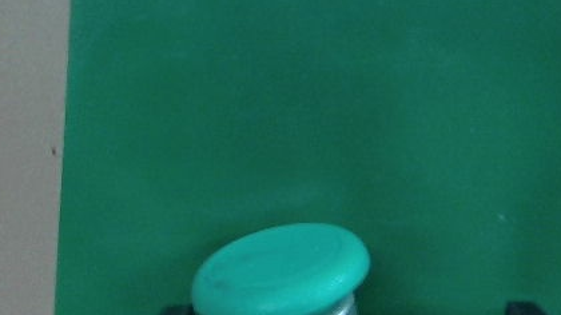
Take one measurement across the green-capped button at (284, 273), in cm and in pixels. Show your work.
True span: about 4.1 cm
Edge pixels: (192, 292), (368, 257)
Span in the image = sqrt((368 - 192)^2 + (292 - 257)^2) = 179 px
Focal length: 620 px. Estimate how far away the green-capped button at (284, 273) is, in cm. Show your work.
Depth = focal length * true span / span in the image = 620 * 4.1 / 179 = 14.2 cm
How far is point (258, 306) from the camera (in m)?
0.133
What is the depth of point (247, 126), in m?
0.149
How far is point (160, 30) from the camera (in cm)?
14.6
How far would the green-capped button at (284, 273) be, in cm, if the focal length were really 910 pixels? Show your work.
Depth = focal length * true span / span in the image = 910 * 4.1 / 179 = 20.8 cm
